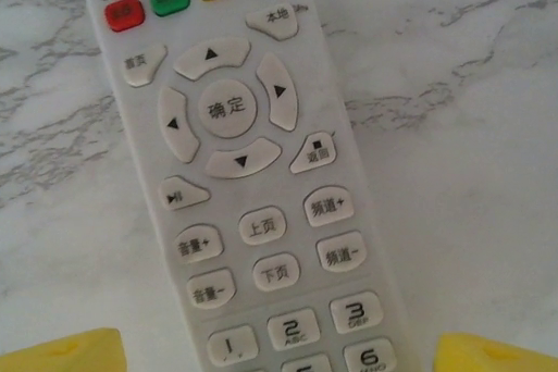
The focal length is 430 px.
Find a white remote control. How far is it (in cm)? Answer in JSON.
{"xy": [203, 11], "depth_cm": 9.2}
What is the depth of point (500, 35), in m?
0.107
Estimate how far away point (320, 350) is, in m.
0.095
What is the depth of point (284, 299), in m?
0.094
